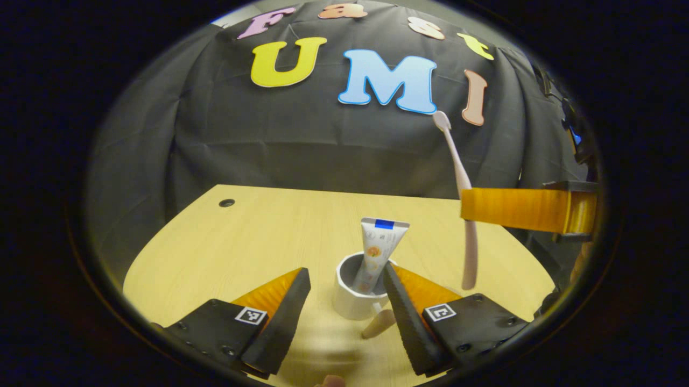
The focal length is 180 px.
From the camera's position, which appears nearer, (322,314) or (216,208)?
(322,314)

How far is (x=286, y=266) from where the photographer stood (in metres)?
0.300

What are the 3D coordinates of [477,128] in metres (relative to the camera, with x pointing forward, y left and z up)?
(0.532, -0.599, 0.360)

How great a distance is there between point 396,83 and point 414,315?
2.472ft

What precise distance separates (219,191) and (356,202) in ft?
1.813

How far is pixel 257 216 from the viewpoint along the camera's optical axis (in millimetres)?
451

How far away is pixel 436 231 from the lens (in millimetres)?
470

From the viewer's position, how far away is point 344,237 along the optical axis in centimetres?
41.5

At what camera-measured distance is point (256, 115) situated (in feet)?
1.887

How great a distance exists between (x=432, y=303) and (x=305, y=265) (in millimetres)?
283

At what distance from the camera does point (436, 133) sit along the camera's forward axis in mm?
601

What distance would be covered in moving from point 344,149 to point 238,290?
24.21 inches

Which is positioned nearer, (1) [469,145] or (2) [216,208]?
(2) [216,208]

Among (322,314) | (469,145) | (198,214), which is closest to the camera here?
(322,314)

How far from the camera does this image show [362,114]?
58.4cm

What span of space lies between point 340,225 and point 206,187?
2.563ft

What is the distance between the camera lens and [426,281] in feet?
0.348

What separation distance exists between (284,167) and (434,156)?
0.635 metres

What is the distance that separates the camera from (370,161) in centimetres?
66.4

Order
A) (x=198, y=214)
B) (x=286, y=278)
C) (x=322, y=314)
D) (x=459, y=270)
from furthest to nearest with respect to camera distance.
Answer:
(x=198, y=214) > (x=459, y=270) > (x=322, y=314) > (x=286, y=278)

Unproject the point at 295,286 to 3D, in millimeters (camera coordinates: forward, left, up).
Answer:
(109, 36, -74)

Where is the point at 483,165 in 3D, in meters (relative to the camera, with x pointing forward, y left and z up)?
(0.608, -0.668, 0.183)
